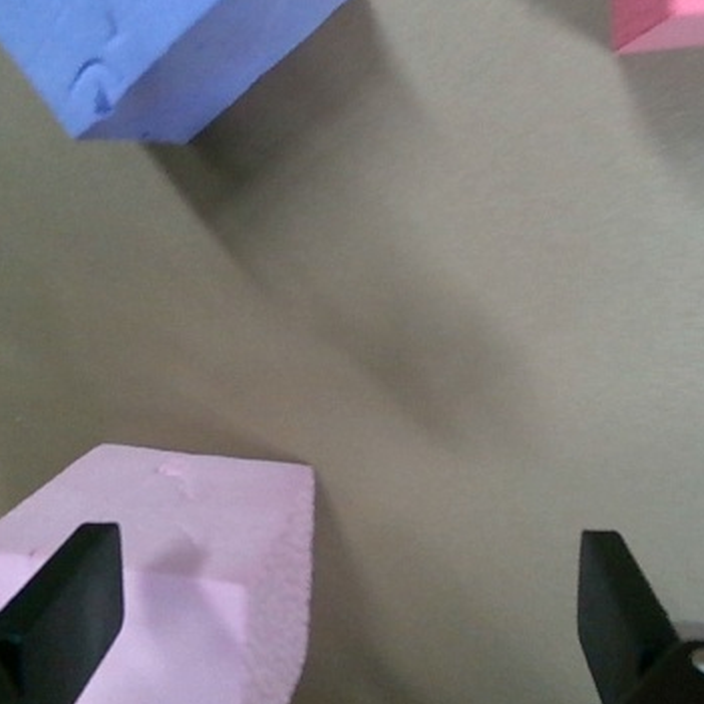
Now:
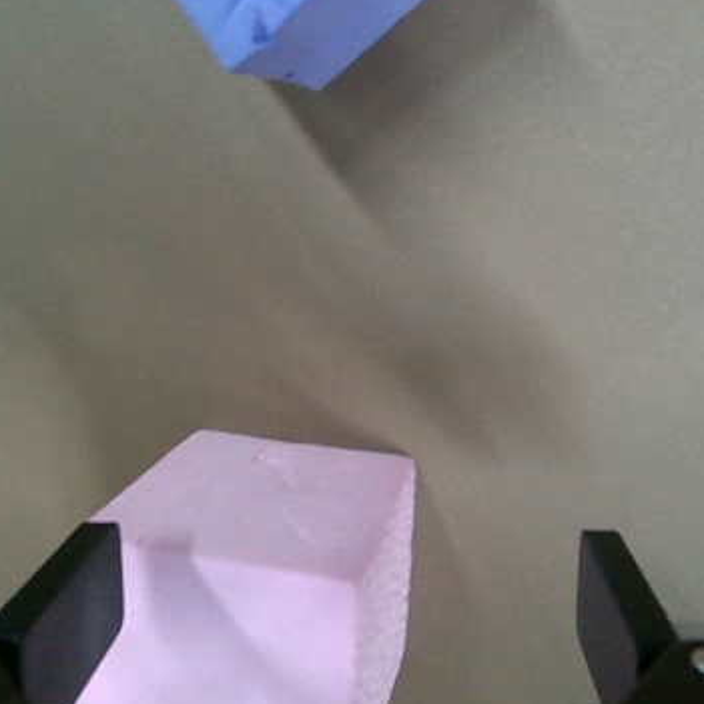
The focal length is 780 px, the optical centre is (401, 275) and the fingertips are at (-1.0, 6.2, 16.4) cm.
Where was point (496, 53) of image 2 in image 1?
[349, 110]
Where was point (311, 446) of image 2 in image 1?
[212, 457]
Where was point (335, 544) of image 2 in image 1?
[232, 549]
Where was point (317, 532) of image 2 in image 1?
[215, 538]
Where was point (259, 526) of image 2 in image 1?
[156, 534]
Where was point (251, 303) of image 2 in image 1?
[133, 335]
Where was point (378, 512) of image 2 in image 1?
[274, 518]
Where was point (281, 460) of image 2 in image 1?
[182, 471]
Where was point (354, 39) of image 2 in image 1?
[208, 101]
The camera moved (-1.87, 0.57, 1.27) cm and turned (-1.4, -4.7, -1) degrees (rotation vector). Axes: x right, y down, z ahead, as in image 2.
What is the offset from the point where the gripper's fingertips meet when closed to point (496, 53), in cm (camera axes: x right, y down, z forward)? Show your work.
In image 1: (349, 110)
Lens distortion: small
Without the rotation = (349, 110) rotated by (1.4, 4.7, 1) degrees = (416, 90)
Parallax in x = 416 − 496 = -80 px
Pixels from centre = 416 − 401 = 15 px
Depth = (focal length × move right − pixels from centre × move ahead) ÷ parallax = (780 × (-1.87) − 15 × 1.27) ÷ (-80) = (-1458.6 − 19.05) ÷ (-80) = -1477.65 ÷ (-80) = 18.5 cm
Right of the camera = (x − centre x) × depth ÷ focal length = (496 − 401) × 18.5 ÷ 780 = 2.3 cm
Down from the camera = (y − centre y) × depth ÷ focal length = (53 − 275) × 18.5 ÷ 780 = -5.3 cm
From the fingertips = (right, down, depth) − fingertips = (2.3, -5.3, 18.5) − (-1.0, 6.2, 16.4) = (3.3, -11.5, 2.1) cm
Between the fingers? no
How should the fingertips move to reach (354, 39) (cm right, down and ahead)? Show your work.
In image 1: (208, 101)
Lens distortion: small
Without the rotation = (208, 101) rotated by (1.4, 4.7, 1) degrees = (277, 81)
Parallax in x = 277 − 354 = -77 px
Pixels from centre = 277 − 401 = -124 px
Depth = (focal length × move right − pixels from centre × move ahead) ÷ parallax = (780 × (-1.87) − (-124) × 1.27) ÷ (-77) = (-1458.6 − (-157.48)) ÷ (-77) = -1301.12 ÷ (-77) = 16.9 cm
Right of the camera = (x − centre x) × depth ÷ focal length = (354 − 401) × 16.9 ÷ 780 = -1.0 cm
Down from the camera = (y − centre y) × depth ÷ focal length = (39 − 275) × 16.9 ÷ 780 = -5.1 cm
From the fingertips = (right, down, depth) − fingertips = (-1.0, -5.1, 16.9) − (-1.0, 6.2, 16.4) = (0.0, -11.3, 0.5) cm
Between the fingers? no
